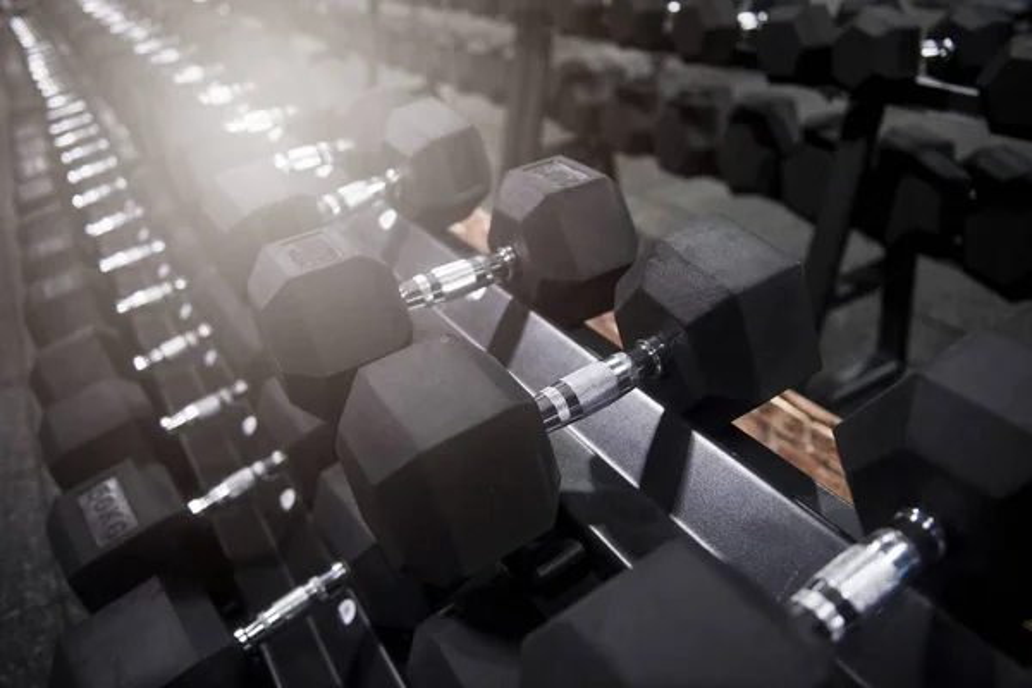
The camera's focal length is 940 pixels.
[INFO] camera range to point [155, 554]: 91 cm
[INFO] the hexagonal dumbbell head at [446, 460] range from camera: 63 cm
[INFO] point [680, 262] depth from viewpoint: 78 cm
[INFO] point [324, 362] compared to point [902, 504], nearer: Point [902, 504]
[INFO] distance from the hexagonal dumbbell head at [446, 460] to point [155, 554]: 43 cm
